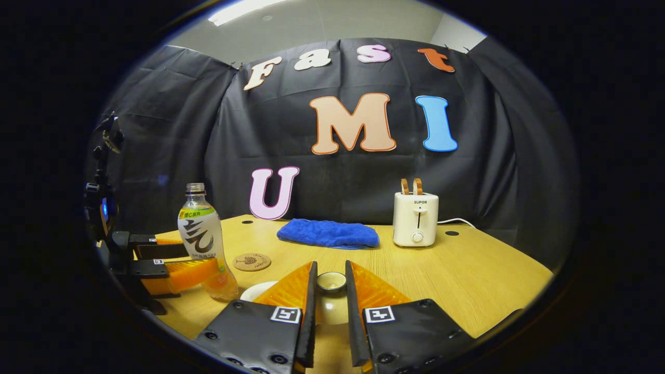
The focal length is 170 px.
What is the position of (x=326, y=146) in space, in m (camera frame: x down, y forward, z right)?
(-0.229, 0.726, -0.032)

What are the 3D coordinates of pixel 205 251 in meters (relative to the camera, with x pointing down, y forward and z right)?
(0.085, 0.149, -0.159)

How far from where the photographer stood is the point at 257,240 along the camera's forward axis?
1.614 ft

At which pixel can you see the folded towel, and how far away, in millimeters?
[329, 232], 509 millimeters

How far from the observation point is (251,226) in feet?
2.164

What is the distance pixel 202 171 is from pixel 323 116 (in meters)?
0.924

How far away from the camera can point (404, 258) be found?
0.349 metres

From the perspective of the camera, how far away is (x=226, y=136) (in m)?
0.898

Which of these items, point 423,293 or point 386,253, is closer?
point 423,293

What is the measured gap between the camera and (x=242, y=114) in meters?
0.873

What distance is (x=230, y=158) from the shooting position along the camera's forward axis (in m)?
0.898

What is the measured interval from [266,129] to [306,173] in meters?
0.393

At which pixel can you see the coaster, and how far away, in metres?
(251,261), 0.330 metres

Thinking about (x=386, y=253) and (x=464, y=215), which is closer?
(x=386, y=253)

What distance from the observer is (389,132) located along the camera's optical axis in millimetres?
638

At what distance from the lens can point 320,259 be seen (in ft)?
1.226

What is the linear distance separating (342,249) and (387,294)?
1.233 feet

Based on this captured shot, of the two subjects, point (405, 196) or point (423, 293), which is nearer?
point (423, 293)

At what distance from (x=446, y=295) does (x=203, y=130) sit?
4.826 ft
